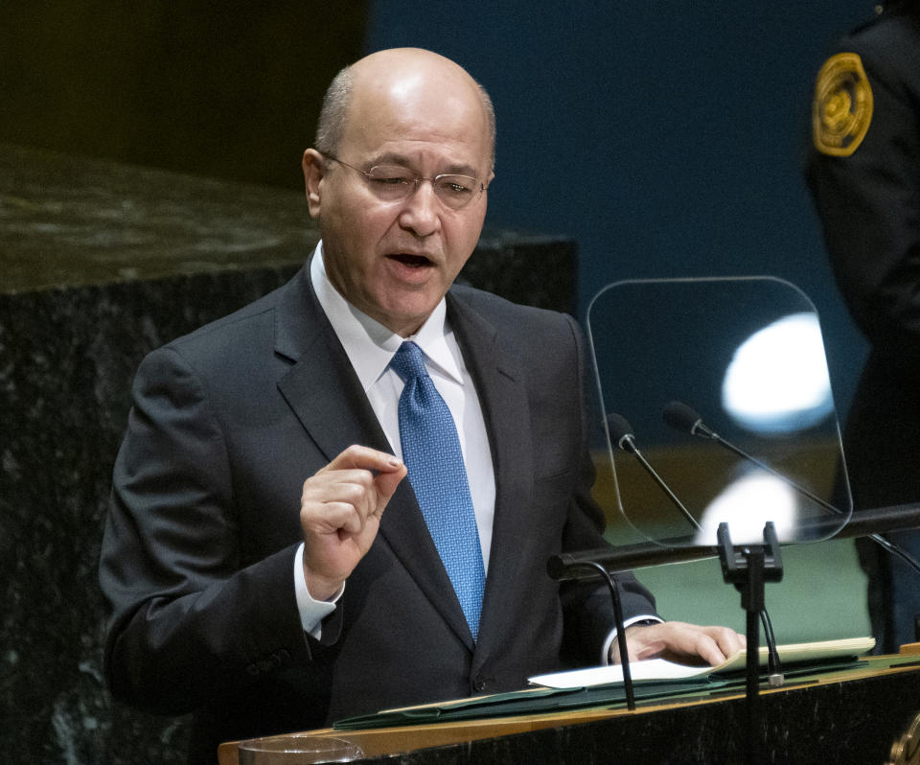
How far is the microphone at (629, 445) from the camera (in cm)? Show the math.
Edges: (613, 413), (695, 530)
True size parallel to the image plane ≈ 12.1 cm
Apparent size = sqrt((695 - 613)^2 + (530 - 413)^2) = 143 px
Focal length ≈ 11170 px
Depth = focal length * true size / apparent size = 11170 * 12.1 / 143 = 945.2 cm
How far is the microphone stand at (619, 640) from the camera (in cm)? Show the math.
Edges: (590, 561), (635, 709)
True size parallel to the image plane ≈ 12.9 cm
Apparent size = sqrt((635 - 590)^2 + (709 - 561)^2) = 155 px
Depth = focal length * true size / apparent size = 11170 * 12.9 / 155 = 929.6 cm
